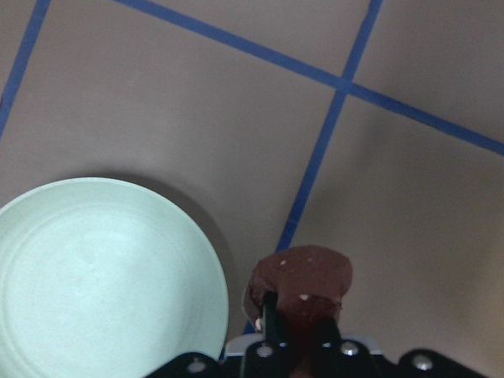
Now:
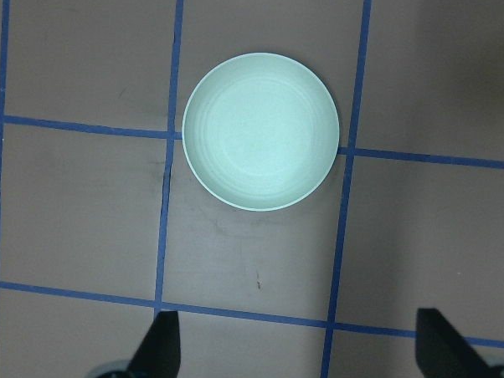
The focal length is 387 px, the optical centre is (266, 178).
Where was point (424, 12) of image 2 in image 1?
[397, 184]
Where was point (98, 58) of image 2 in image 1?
out of view
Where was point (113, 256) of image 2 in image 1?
out of view
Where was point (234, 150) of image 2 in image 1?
[51, 318]
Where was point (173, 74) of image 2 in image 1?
out of view
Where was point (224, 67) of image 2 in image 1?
[63, 188]
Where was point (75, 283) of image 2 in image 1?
out of view
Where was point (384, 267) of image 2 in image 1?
out of view
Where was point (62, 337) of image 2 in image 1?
out of view
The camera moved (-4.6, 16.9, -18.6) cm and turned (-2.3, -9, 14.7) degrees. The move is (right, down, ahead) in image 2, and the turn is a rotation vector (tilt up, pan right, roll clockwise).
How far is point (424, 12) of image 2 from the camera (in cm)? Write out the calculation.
In image 1: (397, 184)
Lens distortion: small
Corrected for the turn = (397, 184) rotated by (2.3, 9, -14.7) degrees = (464, 125)
Parallax in y = 125 - 12 = 113 px
Pixels from centre = 125 - 178 = -53 px
Depth = (focal length * move down - pixels from centre * move ahead) / parallax = (387 * 16.9 - (-53) * (-18.6)) / 113 = (6540.3 - 985.8) / 113 = 5554.5 / 113 = 49.2 cm
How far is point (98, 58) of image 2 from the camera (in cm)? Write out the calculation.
In image 1: out of view, so can't triangulate
Estimated depth ≈ 52.5 cm
